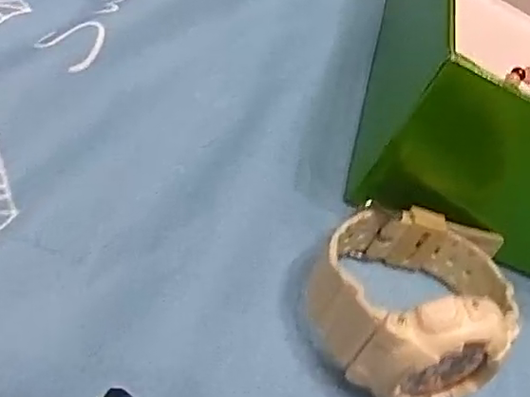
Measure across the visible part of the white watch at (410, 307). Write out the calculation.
True size ≈ 6.1 cm
Edge pixels: (311, 273), (512, 342)
Size in pixels = √((512 − 311)² + (342 − 273)²) = 213 px
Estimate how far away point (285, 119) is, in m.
0.21
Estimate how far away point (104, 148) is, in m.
0.18
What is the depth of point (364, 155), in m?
0.20
